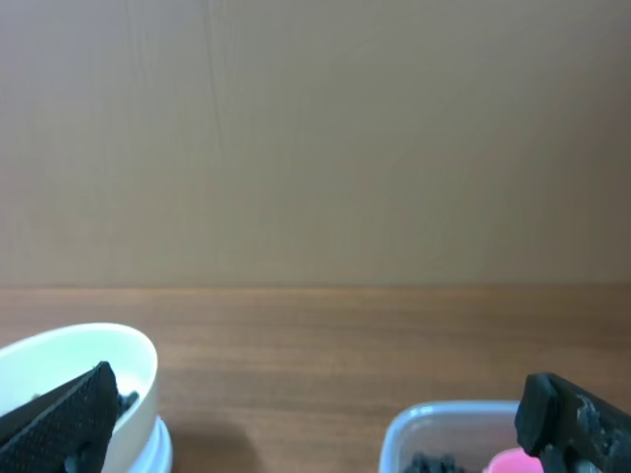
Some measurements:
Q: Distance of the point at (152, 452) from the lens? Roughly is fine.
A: 13 inches.
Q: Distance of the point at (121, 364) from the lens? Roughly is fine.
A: 15 inches.
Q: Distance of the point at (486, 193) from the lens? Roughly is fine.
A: 21 inches.
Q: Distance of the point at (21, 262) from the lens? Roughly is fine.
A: 27 inches.
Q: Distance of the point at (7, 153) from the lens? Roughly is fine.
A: 24 inches.
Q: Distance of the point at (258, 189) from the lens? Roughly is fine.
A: 23 inches.
